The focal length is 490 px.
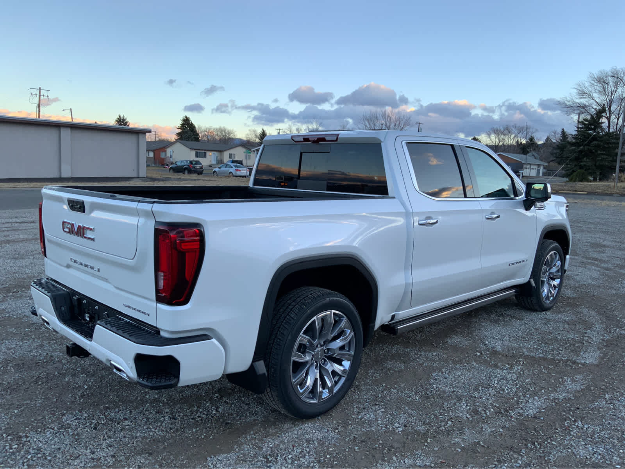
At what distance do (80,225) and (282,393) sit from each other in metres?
1.63

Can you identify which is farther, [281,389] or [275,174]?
[275,174]

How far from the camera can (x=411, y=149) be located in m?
4.12

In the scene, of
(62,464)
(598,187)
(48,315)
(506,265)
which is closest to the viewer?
(62,464)

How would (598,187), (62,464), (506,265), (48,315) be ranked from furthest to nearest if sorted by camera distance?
1. (598,187)
2. (506,265)
3. (48,315)
4. (62,464)

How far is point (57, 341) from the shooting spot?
14.7 feet

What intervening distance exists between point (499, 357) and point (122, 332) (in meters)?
3.32

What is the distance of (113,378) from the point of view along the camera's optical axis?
12.5ft

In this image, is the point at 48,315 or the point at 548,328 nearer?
the point at 48,315

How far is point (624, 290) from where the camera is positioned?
695 centimetres

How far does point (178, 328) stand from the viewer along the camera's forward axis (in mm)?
2539

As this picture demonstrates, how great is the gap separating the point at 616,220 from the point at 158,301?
1758 centimetres

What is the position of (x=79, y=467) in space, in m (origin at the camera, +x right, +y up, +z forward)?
(-1.28, -1.28, 2.70)

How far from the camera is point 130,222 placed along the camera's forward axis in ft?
8.66

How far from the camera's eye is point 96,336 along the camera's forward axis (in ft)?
9.09

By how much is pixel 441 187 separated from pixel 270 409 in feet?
7.53

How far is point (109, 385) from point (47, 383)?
455 mm

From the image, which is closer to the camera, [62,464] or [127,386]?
[62,464]

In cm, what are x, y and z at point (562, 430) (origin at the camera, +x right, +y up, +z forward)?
(165, -129, 323)

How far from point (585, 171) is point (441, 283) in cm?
6398

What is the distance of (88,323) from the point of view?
3160 mm

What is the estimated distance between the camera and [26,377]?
3.77m

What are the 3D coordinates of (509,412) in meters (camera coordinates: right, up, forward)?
(1.38, -1.25, 3.46)
